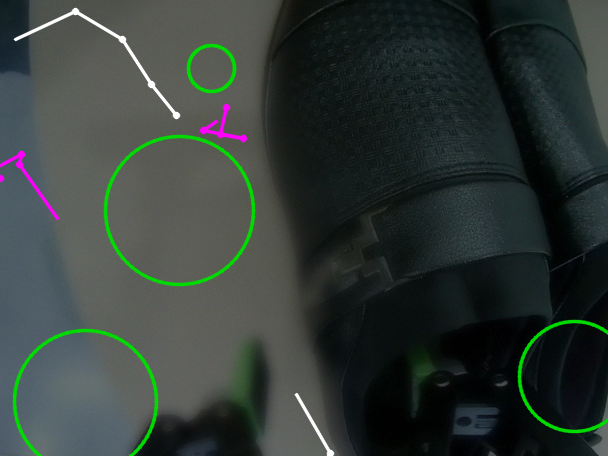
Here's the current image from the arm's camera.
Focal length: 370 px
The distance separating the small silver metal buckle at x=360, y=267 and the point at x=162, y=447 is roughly 3 inches.
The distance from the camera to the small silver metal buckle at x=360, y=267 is 4 inches.
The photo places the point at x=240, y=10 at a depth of 6 inches.
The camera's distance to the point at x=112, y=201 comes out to 6 inches.
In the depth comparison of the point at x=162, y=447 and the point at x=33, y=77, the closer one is the point at x=162, y=447.
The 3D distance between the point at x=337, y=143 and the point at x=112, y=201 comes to 4 inches.
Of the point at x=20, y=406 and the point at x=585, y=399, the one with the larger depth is the point at x=20, y=406.
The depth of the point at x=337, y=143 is 5 inches.
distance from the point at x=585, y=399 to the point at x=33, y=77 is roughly 13 inches
